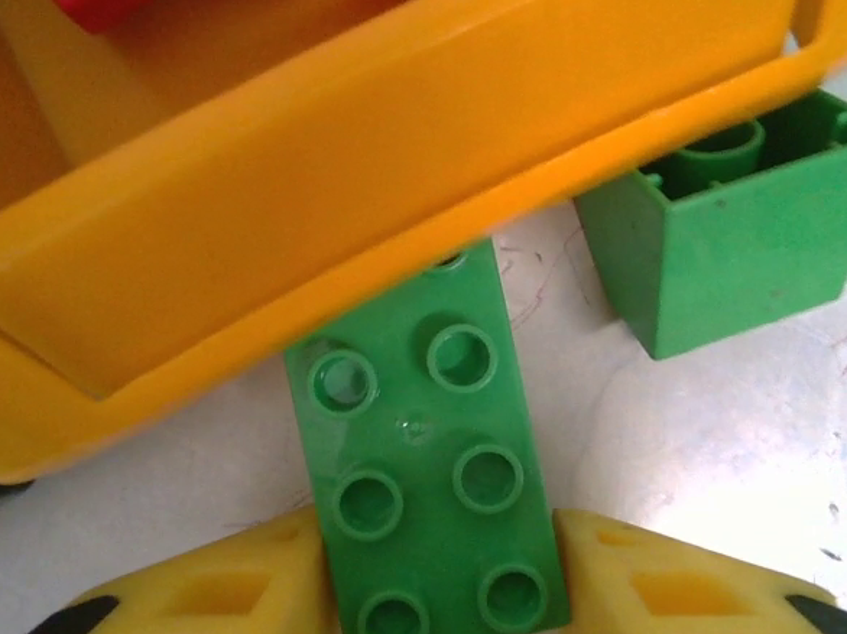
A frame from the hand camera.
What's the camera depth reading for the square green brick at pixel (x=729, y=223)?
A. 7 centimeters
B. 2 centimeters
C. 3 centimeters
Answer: A.
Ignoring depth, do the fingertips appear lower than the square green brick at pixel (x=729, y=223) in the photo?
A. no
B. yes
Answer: B.
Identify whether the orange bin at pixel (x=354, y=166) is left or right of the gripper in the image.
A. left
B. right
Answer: A.
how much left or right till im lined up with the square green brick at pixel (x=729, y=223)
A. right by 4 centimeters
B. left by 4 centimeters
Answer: A.
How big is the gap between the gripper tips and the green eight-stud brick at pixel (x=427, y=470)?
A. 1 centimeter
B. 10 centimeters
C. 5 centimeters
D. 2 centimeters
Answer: D.
